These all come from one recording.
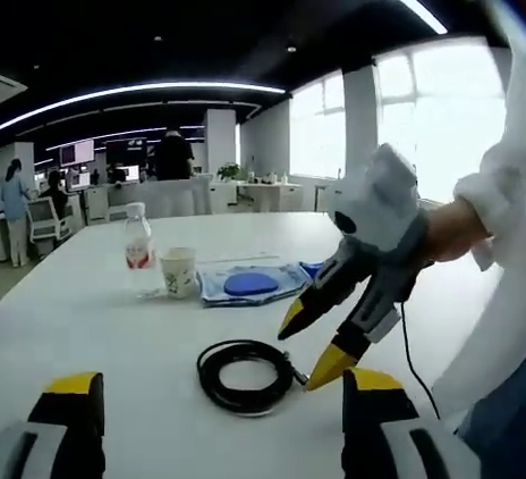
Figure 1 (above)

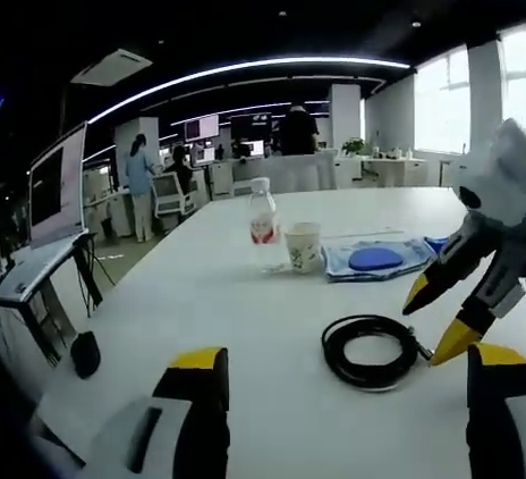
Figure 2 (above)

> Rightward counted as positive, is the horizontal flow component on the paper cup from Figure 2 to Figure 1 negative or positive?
negative
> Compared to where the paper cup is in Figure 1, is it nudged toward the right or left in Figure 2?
right
